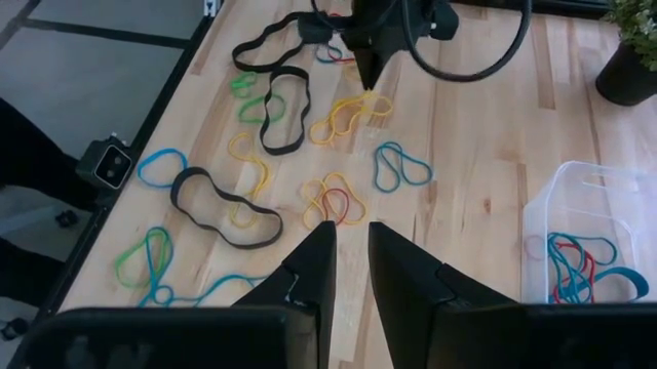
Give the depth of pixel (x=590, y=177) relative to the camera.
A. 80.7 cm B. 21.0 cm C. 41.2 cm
C

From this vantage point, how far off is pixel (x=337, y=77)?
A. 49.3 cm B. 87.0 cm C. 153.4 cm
A

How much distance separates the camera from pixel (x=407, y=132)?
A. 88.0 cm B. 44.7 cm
B

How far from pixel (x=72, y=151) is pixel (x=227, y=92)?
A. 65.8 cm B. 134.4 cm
B

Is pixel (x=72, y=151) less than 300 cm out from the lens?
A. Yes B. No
A

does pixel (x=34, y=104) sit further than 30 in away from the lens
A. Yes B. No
A

